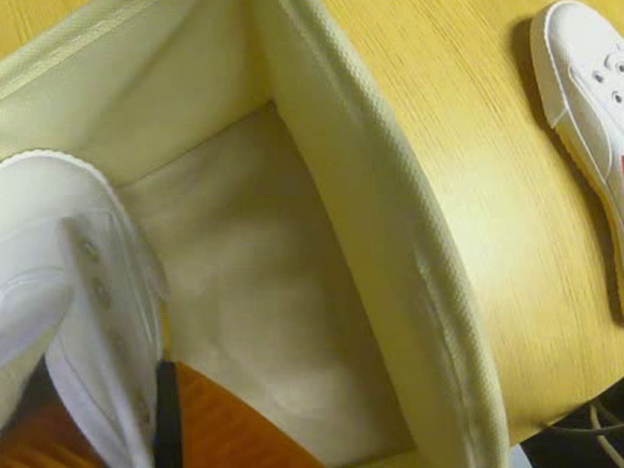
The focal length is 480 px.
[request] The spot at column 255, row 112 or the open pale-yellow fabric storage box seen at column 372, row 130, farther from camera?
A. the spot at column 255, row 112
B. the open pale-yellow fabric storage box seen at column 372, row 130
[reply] A.
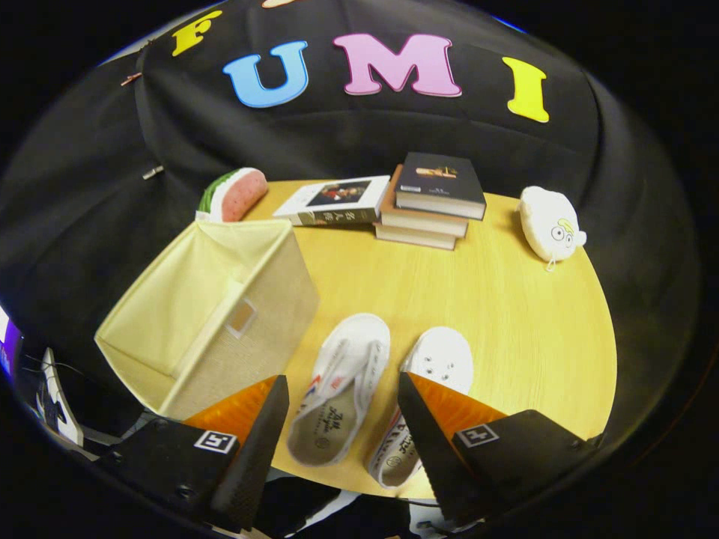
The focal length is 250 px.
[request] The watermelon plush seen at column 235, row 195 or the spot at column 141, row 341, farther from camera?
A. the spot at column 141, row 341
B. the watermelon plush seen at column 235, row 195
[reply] B.
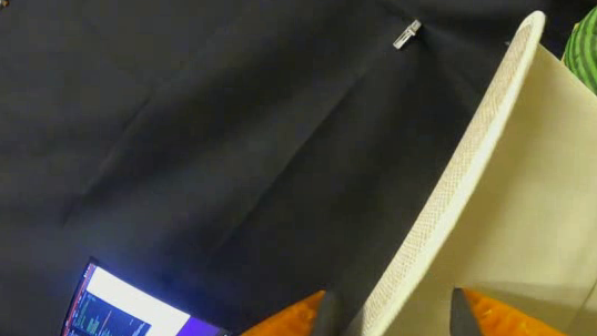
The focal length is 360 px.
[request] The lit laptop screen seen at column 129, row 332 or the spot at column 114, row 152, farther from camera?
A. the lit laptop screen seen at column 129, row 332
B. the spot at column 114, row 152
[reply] B.
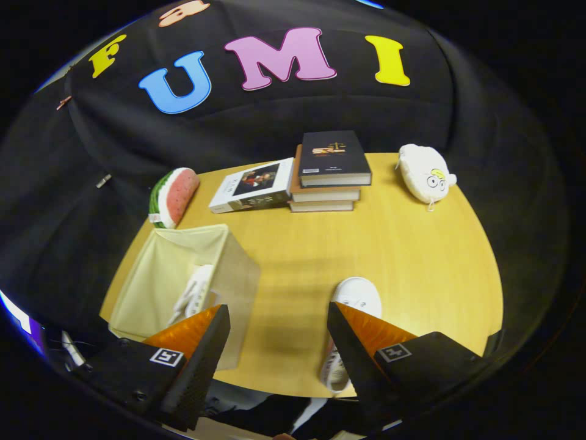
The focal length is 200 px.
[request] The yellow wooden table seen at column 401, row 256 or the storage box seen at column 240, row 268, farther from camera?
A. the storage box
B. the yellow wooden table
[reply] B.
